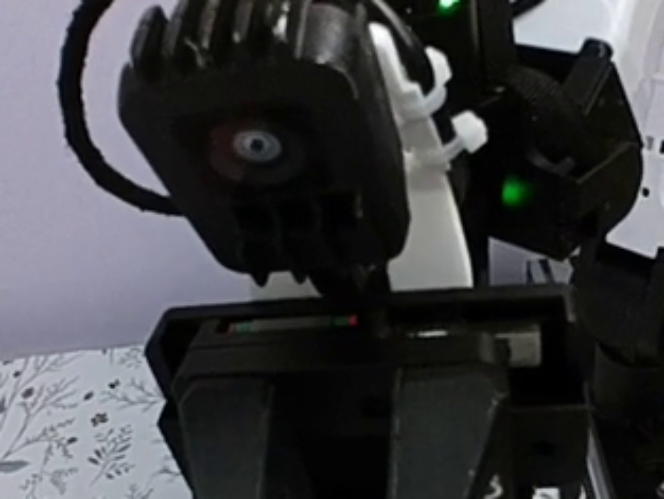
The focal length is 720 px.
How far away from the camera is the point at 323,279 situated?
15.7 centimetres

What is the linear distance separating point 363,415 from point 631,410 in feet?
1.207

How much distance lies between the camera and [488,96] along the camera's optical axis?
0.214 metres

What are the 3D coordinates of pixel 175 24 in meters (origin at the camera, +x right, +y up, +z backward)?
(-0.022, 0.031, -0.096)

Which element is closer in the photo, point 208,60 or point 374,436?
point 208,60

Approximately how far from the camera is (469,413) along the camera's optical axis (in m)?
0.126

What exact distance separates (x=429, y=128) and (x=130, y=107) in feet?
0.178

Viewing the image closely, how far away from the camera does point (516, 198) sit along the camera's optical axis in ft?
0.814

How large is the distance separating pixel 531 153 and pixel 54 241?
22.92 inches

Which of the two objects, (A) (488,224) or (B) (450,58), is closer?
(B) (450,58)

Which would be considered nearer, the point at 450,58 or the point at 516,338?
the point at 516,338

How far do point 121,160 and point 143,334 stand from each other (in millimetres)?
198

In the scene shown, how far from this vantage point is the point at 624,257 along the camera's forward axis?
0.412m

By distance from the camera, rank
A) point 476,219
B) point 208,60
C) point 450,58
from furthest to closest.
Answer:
point 476,219 → point 450,58 → point 208,60

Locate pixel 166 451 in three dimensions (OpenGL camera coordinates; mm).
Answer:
(-134, -157, -553)

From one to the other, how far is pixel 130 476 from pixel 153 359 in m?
0.412

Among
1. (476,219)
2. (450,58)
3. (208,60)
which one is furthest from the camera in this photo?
(476,219)

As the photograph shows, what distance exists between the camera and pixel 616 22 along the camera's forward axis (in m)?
0.277

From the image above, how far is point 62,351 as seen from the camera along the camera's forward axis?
0.773 meters

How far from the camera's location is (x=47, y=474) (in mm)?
552

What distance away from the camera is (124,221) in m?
0.687

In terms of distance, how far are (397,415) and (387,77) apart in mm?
60

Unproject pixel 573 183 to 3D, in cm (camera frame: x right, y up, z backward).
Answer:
(8.2, 2.4, -23.8)
